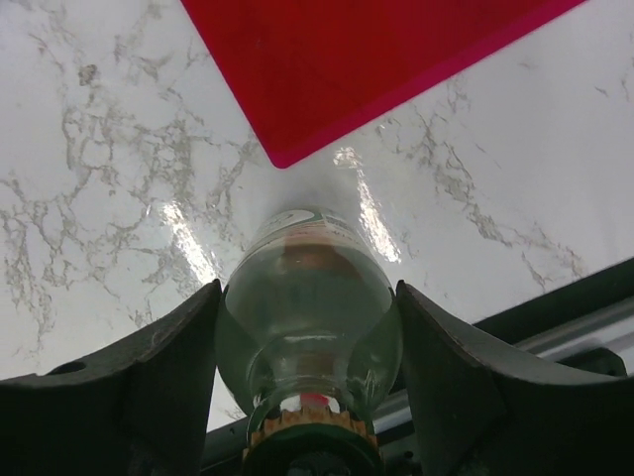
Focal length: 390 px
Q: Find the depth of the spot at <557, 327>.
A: About 261 mm.
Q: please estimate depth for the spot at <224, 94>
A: About 212 mm.
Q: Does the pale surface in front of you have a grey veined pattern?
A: Yes, the pale surface has grey marble-like veins.
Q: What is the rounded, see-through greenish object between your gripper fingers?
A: A bottle
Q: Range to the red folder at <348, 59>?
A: About 209 mm.
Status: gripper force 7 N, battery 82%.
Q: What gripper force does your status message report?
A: 7 N
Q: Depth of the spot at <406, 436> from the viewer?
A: About 257 mm.
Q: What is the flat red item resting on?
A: The flat red item is on the white marbled surface.
